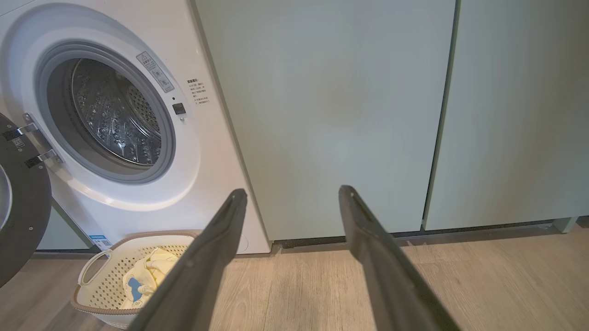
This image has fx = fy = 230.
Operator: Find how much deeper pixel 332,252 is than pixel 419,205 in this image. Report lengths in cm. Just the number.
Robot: 12.4
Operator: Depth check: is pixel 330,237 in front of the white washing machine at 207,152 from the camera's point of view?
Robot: no
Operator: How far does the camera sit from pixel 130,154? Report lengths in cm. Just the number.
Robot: 59.2
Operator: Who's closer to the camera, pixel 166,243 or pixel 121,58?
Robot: pixel 121,58
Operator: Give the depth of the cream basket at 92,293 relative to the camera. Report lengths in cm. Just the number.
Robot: 54.8
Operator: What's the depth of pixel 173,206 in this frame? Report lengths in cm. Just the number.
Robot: 59.8
